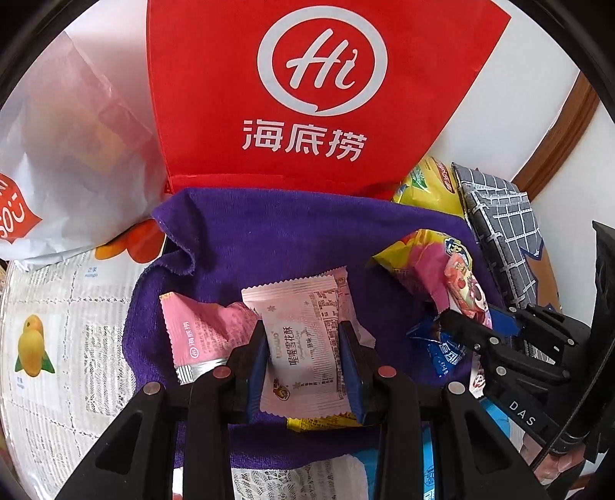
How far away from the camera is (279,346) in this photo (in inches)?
4.14

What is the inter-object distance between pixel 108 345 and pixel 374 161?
0.275 metres

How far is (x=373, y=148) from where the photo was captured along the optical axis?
0.171 m

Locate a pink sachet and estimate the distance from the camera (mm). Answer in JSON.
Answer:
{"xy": [196, 335], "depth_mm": 116}

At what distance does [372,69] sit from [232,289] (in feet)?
0.641

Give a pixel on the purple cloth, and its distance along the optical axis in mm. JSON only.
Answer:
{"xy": [287, 238], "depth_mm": 216}

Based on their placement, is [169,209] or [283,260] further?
[283,260]

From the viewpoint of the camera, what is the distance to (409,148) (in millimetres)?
171

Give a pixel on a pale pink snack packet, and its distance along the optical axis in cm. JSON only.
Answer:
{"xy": [303, 326], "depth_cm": 10.8}

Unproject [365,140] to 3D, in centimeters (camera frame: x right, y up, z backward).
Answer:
(5.0, 10.1, -16.4)

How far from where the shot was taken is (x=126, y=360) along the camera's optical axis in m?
0.108

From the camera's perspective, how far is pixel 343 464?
12.2 centimetres

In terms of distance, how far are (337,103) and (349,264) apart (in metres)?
0.140

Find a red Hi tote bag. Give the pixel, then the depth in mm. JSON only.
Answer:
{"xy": [307, 96], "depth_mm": 129}

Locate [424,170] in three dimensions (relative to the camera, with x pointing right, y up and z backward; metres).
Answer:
(0.159, 0.127, -0.261)

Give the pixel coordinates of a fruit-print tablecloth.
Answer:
[58, 326]

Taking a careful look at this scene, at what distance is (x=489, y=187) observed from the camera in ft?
0.931

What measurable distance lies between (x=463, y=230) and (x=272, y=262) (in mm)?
237

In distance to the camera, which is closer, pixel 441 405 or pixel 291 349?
pixel 441 405

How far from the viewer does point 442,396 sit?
63 mm

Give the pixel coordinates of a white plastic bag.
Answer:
[68, 154]

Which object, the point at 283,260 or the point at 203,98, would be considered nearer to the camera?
the point at 203,98

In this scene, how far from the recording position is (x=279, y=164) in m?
0.181
